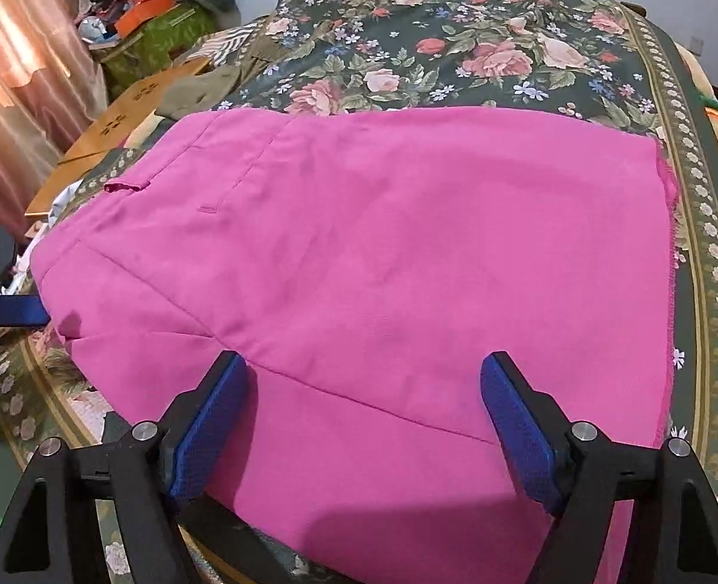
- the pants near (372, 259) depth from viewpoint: 147mm
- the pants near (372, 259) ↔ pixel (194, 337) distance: 76mm
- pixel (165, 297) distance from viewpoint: 132mm
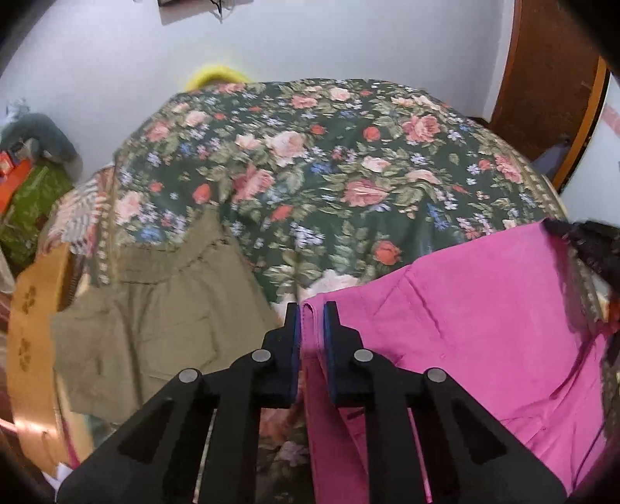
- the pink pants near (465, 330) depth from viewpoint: 118mm
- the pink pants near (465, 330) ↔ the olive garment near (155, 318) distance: 280mm
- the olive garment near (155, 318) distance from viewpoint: 210mm
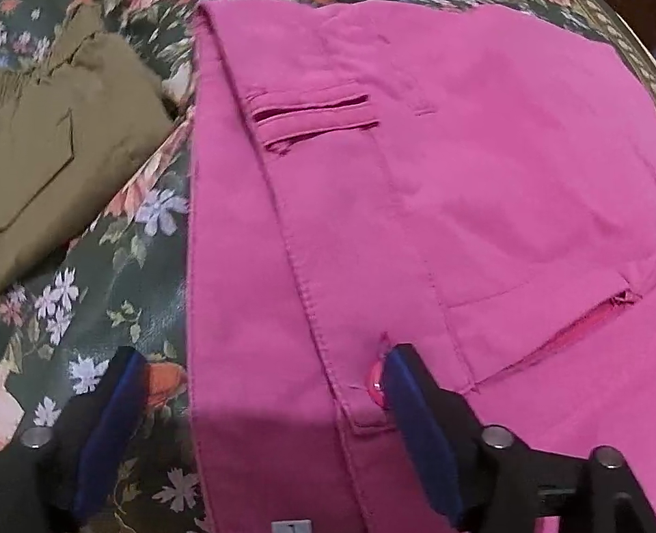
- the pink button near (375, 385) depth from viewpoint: 109mm
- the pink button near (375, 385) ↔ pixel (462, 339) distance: 31mm
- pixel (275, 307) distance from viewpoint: 111mm
